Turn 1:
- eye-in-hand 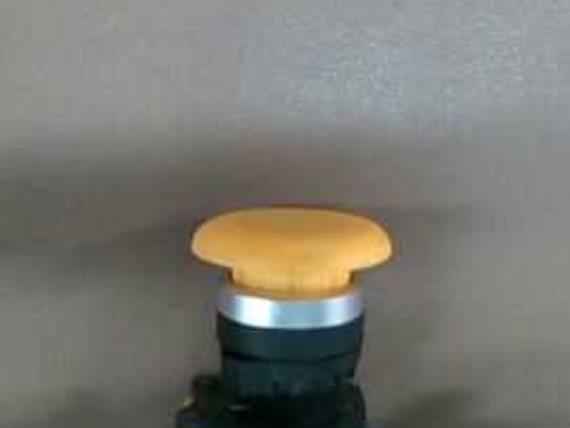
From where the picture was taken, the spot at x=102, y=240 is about 187mm away.
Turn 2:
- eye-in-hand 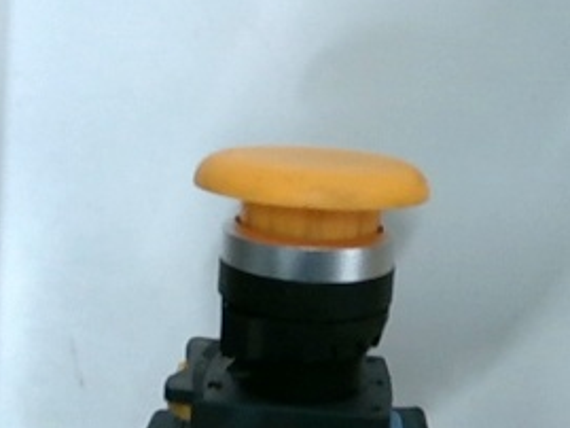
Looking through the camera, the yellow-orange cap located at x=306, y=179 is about 132mm away.
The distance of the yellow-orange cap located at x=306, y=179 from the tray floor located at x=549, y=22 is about 80mm.
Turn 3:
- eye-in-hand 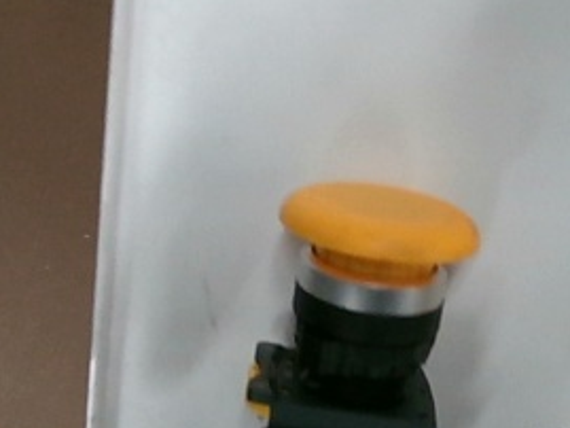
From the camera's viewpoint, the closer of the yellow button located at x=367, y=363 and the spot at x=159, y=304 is the yellow button located at x=367, y=363.
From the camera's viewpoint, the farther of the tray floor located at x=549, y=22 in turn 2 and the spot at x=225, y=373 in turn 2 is the tray floor located at x=549, y=22 in turn 2.
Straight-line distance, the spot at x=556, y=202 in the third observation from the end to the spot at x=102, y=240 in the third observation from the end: 103mm.
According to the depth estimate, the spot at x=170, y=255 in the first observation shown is 188mm from the camera.
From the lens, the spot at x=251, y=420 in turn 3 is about 200mm away.
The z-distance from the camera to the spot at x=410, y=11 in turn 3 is 176mm.
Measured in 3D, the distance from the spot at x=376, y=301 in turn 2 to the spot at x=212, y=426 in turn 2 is 33mm.
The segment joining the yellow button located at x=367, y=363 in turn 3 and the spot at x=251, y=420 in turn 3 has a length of 46mm.
